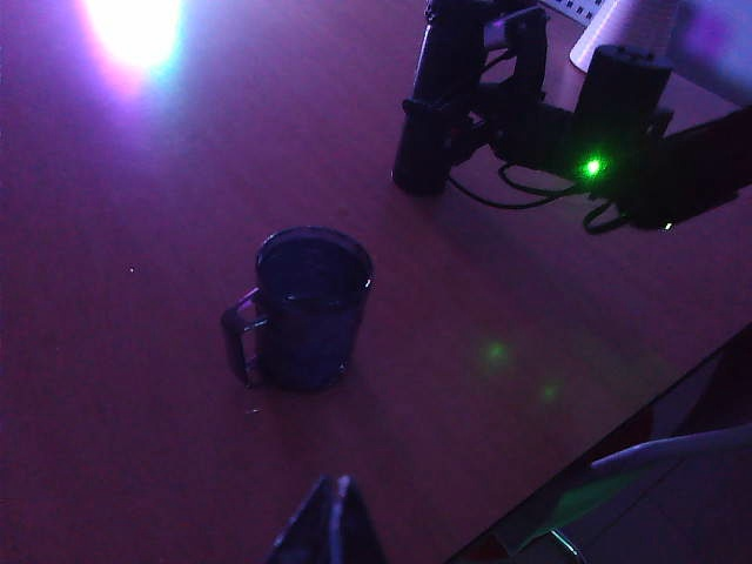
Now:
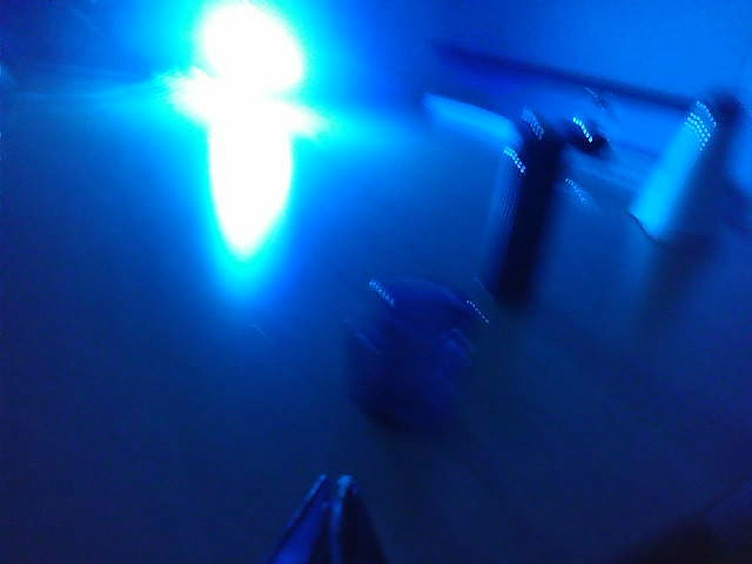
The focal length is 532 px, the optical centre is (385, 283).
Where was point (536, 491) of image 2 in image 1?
[414, 432]
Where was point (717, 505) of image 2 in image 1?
[584, 418]
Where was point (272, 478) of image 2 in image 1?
[130, 467]
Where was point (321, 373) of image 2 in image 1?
[184, 311]
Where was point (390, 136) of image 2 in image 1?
out of view
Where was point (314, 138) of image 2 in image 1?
out of view
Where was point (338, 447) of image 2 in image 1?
[206, 412]
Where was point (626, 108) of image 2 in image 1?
out of view
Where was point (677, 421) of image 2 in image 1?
[558, 321]
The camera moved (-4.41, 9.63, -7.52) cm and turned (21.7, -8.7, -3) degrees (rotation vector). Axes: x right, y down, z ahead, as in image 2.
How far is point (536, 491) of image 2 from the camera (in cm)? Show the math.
Match in image 1: (414, 432)
Lens distortion: small
With the camera's turn undone = (414, 432) rotated by (-21.7, 8.7, 3) degrees = (497, 700)
Disparity in y = 700 − 491 = 209 px
Pixels from centre = 700 − 283 = 417 px
Depth = (focal length × move down − pixels from centre × move ahead) / disparity = (532 × 9.63 − 417 × (-7.52)) / 209 = (5123.16 − (-3135.84)) / 209 = 8259 / 209 = 39.5 cm
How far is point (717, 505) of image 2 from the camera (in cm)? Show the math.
Match in image 1: (584, 418)
Lens distortion: small
With the camera's turn undone = (584, 418) rotated by (-21.7, 8.7, 3) degrees = (723, 710)
Disparity in y = 710 − 505 = 205 px
Pixels from centre = 710 − 283 = 427 px
Depth = (focal length × move down − pixels from centre × move ahead) / disparity = (532 × 9.63 − 427 × (-7.52)) / 205 = (5123.16 − (-3211.04)) / 205 = 8334.2 / 205 = 40.7 cm
